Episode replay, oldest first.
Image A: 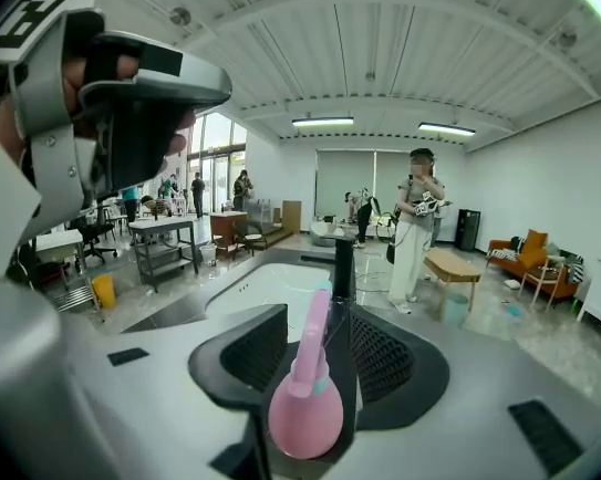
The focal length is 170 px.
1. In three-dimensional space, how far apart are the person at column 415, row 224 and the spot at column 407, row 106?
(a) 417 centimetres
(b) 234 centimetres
(b) 234 centimetres
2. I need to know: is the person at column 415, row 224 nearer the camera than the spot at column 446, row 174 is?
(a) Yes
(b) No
(a) Yes
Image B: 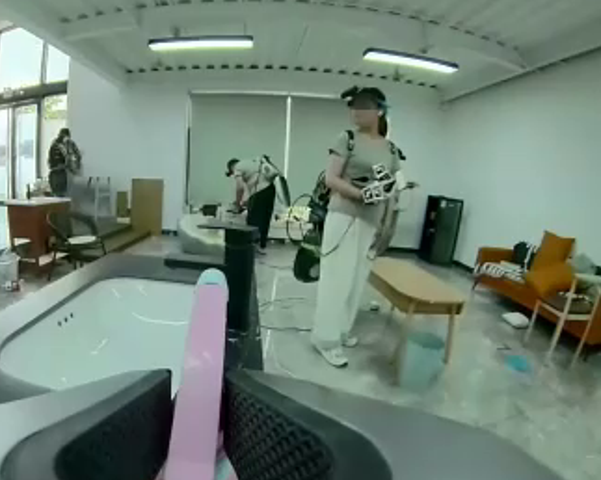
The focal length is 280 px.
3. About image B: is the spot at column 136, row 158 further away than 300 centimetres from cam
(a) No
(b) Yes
(b) Yes
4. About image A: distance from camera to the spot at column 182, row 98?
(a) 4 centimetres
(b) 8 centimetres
(b) 8 centimetres
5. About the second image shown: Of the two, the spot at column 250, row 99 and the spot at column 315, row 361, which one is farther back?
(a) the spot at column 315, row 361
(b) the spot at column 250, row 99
(b) the spot at column 250, row 99
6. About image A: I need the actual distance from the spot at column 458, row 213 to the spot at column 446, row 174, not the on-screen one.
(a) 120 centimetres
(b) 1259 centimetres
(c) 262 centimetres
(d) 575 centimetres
(a) 120 centimetres
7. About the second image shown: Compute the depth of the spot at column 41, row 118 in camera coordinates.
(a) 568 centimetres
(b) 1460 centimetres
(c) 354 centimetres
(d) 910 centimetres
(c) 354 centimetres
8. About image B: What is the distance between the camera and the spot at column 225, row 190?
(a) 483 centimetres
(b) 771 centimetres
(a) 483 centimetres
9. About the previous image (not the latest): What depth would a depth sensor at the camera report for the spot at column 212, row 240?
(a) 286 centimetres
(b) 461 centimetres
(a) 286 centimetres
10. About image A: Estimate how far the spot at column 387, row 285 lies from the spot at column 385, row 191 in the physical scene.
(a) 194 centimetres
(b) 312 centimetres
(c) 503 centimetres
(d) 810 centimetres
(b) 312 centimetres
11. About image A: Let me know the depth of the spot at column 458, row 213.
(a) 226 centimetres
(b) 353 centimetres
(b) 353 centimetres
